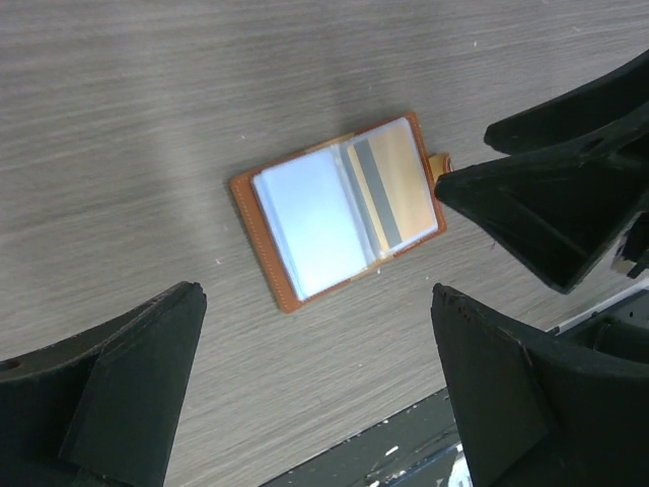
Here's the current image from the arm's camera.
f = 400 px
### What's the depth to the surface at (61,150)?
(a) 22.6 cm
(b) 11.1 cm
(a)

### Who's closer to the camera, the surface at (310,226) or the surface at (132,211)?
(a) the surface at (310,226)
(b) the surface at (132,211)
(b)

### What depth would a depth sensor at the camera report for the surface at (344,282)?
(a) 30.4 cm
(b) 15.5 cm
(a)

